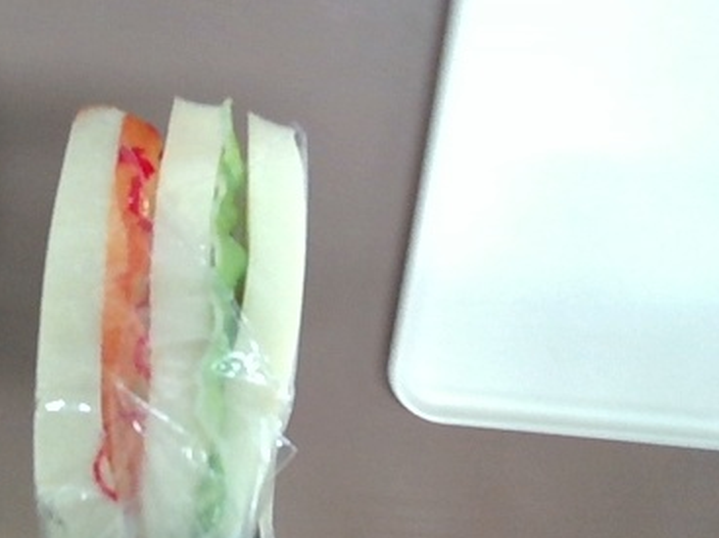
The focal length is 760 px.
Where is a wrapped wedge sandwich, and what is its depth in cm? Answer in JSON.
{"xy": [169, 403], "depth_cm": 11.8}
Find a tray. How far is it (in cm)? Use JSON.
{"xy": [659, 180], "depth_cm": 39.8}
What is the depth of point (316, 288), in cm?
42.2
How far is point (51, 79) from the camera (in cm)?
38.3
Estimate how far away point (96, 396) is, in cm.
11.8
